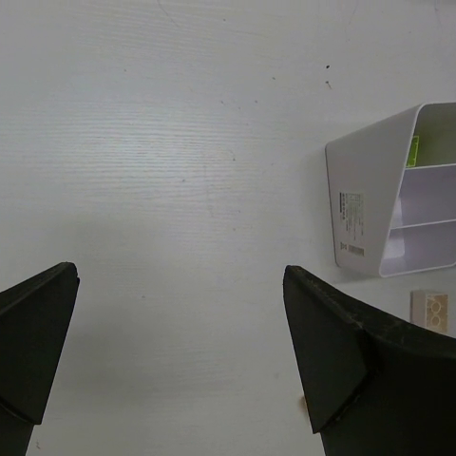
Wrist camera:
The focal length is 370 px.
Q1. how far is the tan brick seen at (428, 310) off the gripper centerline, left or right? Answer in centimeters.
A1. Right by 27.7 cm.

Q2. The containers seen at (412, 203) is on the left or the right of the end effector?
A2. Right.

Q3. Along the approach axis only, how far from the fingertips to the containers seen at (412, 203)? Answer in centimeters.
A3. 20.0 cm.

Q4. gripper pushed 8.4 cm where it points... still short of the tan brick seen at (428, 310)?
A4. Yes.

